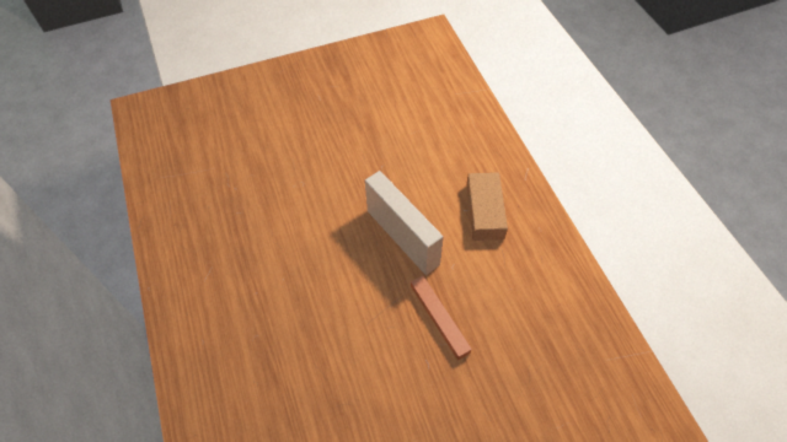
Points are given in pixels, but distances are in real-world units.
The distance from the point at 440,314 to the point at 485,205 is 124 millimeters.
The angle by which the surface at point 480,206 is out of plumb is 89 deg.
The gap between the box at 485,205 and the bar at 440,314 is 68 millimeters.
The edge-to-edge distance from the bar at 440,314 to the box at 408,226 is 6 millimeters.
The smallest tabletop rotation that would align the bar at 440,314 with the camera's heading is 28 deg.
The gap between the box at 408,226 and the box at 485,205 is 44 millimeters.
